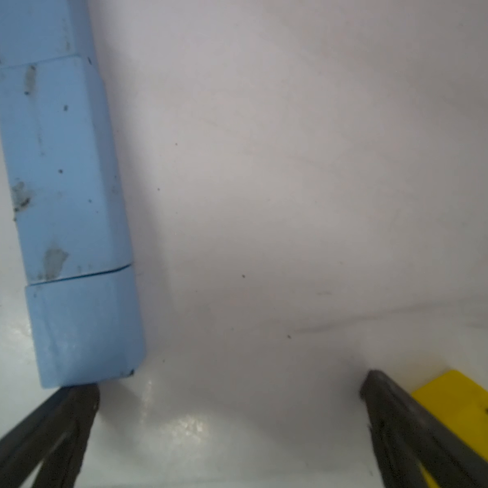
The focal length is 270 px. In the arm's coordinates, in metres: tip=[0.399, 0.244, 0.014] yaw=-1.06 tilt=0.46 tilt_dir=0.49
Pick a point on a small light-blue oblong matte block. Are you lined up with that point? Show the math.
Small light-blue oblong matte block: pixel (86, 323)
Spot straight below the gripper: (229, 384)
Offset right in the picture ≈ -0.045 m
Offset up in the picture ≈ 0.024 m
Picture right, in the arm's axes = (cos(yaw), sin(yaw)) = (cos(-1.06), sin(-1.06)) = (0.489, -0.872)
Picture up, in the arm's axes = (-sin(yaw), cos(yaw)) = (0.872, 0.489)
Move = offset right × picture right + offset up × picture up = -0.045 × (0.489, -0.872) + 0.024 × (0.872, 0.489) = (-0.001, 0.051) m
New position = tip + move = (0.399, 0.244) + (-0.001, 0.051) = (0.398, 0.295) m
Distance to move = √((-0.001)² + 0.051²) = 0.051 m
Lined up (within 0.02 m)? 0.051 ≥ 0.02, so no
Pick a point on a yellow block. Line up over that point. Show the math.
Yellow block: pixel (463, 406)
Spot straight below the gripper: (229, 384)
Offset right in the picture ≈ 0.075 m
Offset up in the picture ≈ -0.001 m
Picture right, in the arm's axes = (cos(yaw), sin(yaw)) = (cos(-1.06), sin(-1.06)) = (0.489, -0.872)
Picture up, in the arm's axes = (-sin(yaw), cos(yaw)) = (0.872, 0.489)
Move = offset right × picture right + offset up × picture up = 0.075 × (0.489, -0.872) + (-0.001) × (0.872, 0.489) = (0.036, -0.066) m
New position = tip + move = (0.399, 0.244) + (0.036, -0.066) = (0.435, 0.178) m
Distance to move = √(0.036² + (-0.066)²) = 0.075 m
Lined up before the move (within 0.02 m)? 0.075 ≥ 0.02, so no
